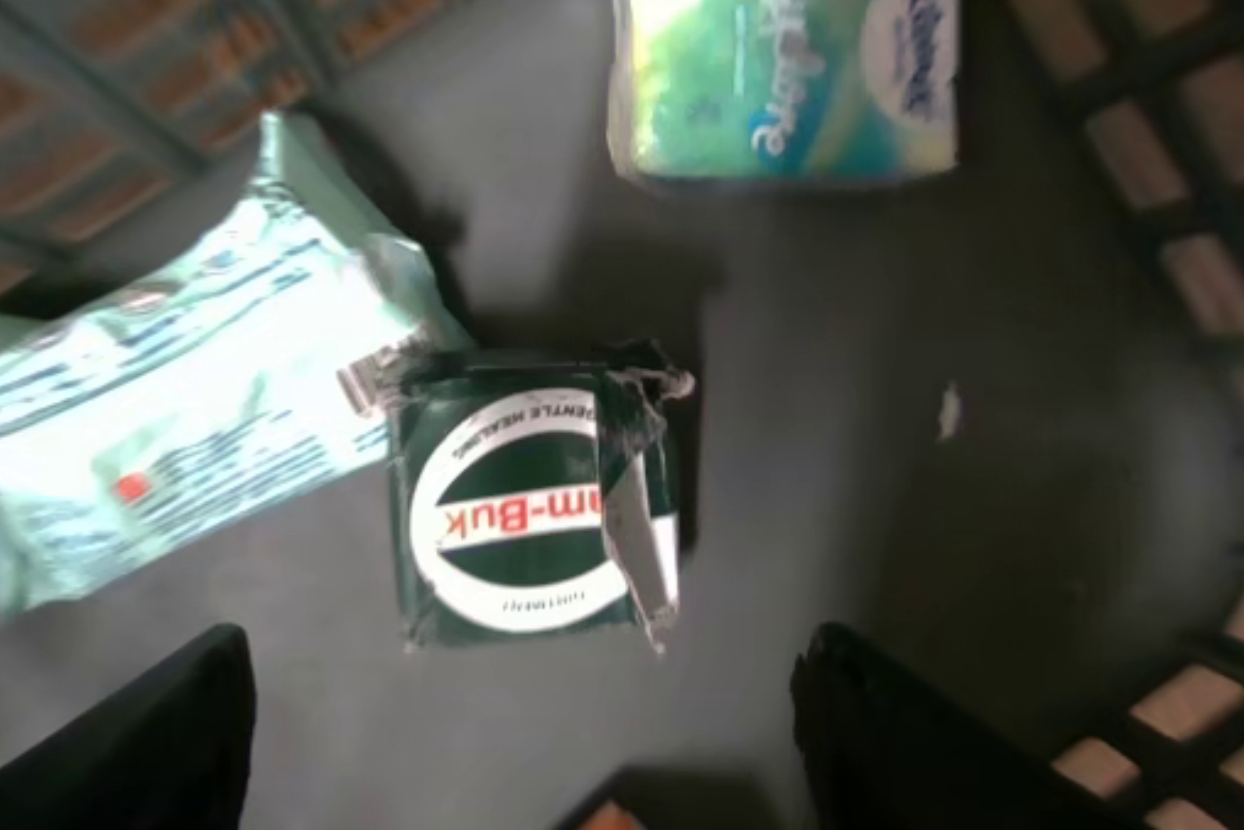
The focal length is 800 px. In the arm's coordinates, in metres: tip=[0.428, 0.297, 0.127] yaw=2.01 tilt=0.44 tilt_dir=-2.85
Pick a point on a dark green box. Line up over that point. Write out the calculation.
Dark green box: at (536, 502)
Spot straight below the gripper: (493, 558)
Offset right in the image ≈ 0.008 m
Offset up in the image ≈ 0.012 m
Image right, in the arm's axes = (cos(yaw), sin(yaw)) = (cos(2.01), sin(2.01)) = (-0.425, 0.905)
Image up, in the arm's axes = (-sin(yaw), cos(yaw)) = (-0.905, -0.425)
Move = offset right × image right + offset up × image up = 0.008 × (-0.425, 0.905) + 0.012 × (-0.905, -0.425) = (-0.014, 0.002) m
Target = tip + move = (0.428, 0.297) + (-0.014, 0.002) = (0.414, 0.299) m
Distance to move = √((-0.014)² + 0.002²) = 0.014 m
Lined up to begin with (within 0.02 m)? 0.014 < 0.02, so yes
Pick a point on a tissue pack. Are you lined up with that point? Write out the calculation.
Tissue pack: at (786, 57)
Spot straight below the gripper: (493, 558)
Offset right in the image ≈ 0.058 m
Offset up in the image ≈ 0.100 m
Image right, in the arm's axes = (cos(yaw), sin(yaw)) = (cos(2.01), sin(2.01)) = (-0.425, 0.905)
Image up, in the arm's axes = (-sin(yaw), cos(yaw)) = (-0.905, -0.425)
Move = offset right × image right + offset up × image up = 0.058 × (-0.425, 0.905) + 0.100 × (-0.905, -0.425) = (-0.115, 0.010) m
Target = tip + move = (0.428, 0.297) + (-0.115, 0.010) = (0.313, 0.307) m
Distance to move = √((-0.115)² + 0.010²) = 0.115 m
Lined up (within 0.02 m)? 0.115 ≥ 0.02, so no
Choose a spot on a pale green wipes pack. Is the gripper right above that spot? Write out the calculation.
Pale green wipes pack: at (145, 403)
Spot straight below the gripper: (493, 558)
Offset right in the image ≈ -0.068 m
Offset up in the image ≈ 0.029 m
Image right, in the arm's axes = (cos(yaw), sin(yaw)) = (cos(2.01), sin(2.01)) = (-0.425, 0.905)
Image up, in the arm's axes = (-sin(yaw), cos(yaw)) = (-0.905, -0.425)
Move = offset right × image right + offset up × image up = -0.068 × (-0.425, 0.905) + 0.029 × (-0.905, -0.425) = (0.003, -0.074) m
Target = tip + move = (0.428, 0.297) + (0.003, -0.074) = (0.431, 0.223) m
Distance to move = √(0.003² + (-0.074)²) = 0.074 m
Lined up (within 0.02 m)? 0.074 ≥ 0.02, so no
